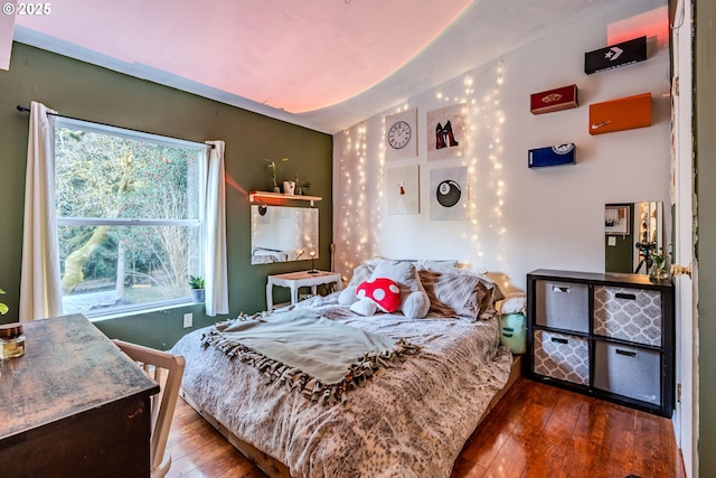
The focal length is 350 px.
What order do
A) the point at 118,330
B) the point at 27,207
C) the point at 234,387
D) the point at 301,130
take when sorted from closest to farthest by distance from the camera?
the point at 234,387
the point at 27,207
the point at 118,330
the point at 301,130

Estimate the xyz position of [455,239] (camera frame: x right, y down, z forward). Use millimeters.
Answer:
(967, 0, 3471)

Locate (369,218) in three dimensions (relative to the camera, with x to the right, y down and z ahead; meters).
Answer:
(0.14, -0.24, 4.12)

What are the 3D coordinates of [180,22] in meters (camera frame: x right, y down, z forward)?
(-1.13, -1.37, 2.23)

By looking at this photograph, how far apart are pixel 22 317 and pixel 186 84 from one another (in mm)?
2084

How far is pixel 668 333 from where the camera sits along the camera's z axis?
7.09ft

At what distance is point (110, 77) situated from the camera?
2689 mm

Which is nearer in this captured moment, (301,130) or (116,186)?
(116,186)

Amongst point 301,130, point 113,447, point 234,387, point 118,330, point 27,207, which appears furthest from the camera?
point 301,130

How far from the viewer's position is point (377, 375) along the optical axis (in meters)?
1.66

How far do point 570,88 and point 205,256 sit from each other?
3.38 m

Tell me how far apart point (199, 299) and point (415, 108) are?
287cm

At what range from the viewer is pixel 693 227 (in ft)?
4.05

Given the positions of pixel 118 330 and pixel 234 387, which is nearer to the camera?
pixel 234 387

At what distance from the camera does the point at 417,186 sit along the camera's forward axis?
12.2ft

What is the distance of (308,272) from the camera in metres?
3.96

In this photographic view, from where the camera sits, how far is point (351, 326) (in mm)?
2355

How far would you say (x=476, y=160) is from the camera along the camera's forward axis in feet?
10.9

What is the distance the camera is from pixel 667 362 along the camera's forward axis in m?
2.16

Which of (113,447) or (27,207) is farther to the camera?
(27,207)

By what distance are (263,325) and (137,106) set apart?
2058mm

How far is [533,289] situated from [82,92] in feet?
12.0

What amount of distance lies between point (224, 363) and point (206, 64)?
87.9 inches
